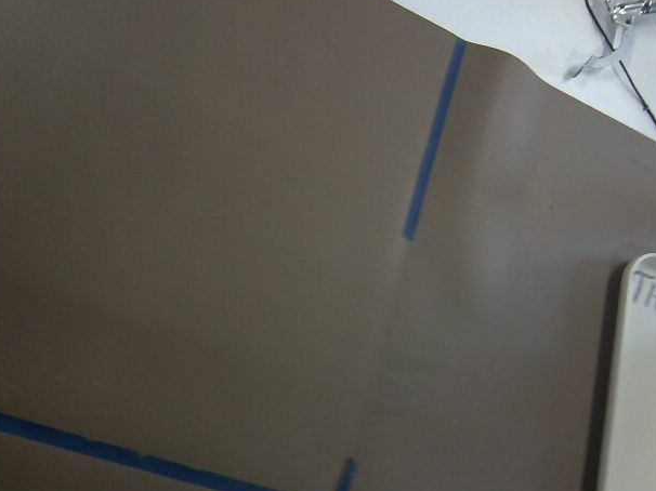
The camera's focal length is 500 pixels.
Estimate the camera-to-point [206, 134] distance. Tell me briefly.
352 mm, roughly.
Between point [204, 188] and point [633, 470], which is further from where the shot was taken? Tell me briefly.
Point [633, 470] is further.
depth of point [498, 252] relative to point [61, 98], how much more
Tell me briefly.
Around 83 mm, I think.
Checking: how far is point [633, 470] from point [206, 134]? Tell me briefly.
Looks like 433 mm.
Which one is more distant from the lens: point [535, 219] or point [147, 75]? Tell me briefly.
It would be point [535, 219].
